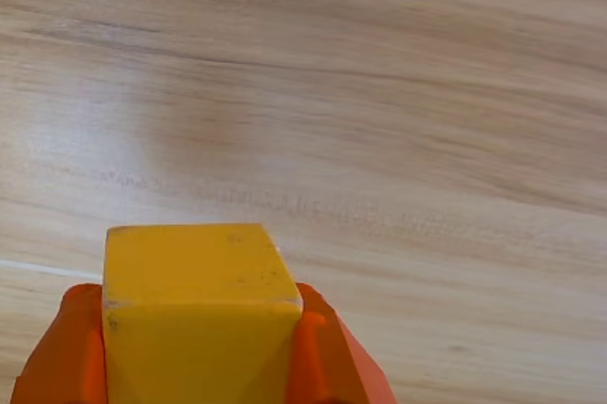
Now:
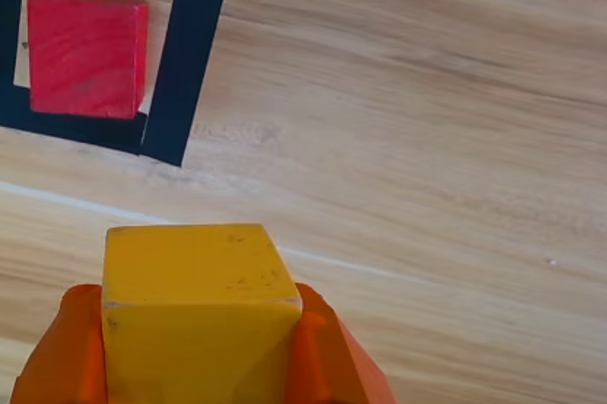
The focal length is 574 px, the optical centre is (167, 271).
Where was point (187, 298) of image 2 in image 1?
moved
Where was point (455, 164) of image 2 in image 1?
[134, 145]
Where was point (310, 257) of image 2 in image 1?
[9, 265]
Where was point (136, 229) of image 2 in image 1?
moved
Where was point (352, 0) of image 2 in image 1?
out of view
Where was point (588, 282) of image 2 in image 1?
[324, 269]
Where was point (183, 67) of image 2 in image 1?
out of view
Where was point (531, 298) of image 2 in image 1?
hidden
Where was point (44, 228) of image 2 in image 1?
out of view
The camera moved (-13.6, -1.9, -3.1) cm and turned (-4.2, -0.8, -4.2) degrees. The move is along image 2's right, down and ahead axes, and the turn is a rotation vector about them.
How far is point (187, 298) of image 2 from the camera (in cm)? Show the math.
Match in image 1: it moved, so can't triangulate
Estimated depth ≈ 12.1 cm
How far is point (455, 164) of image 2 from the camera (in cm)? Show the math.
Match in image 1: (134, 145)
Lens distortion: small
With the camera's turn undone = (134, 145) rotated by (4.2, 0.8, 4.2) degrees = (153, 98)
Parallax in x = 153 − 455 = -302 px
Pixels from centre = 153 − 167 = -14 px
Depth = (focal length × move right − pixels from centre × move ahead) / parallax = (574 × (-13.6) − (-14) × (-3.1)) / (-302) = (-7806.4 − 43.4) / (-302) = -7849.8 / (-302) = 26.0 cm
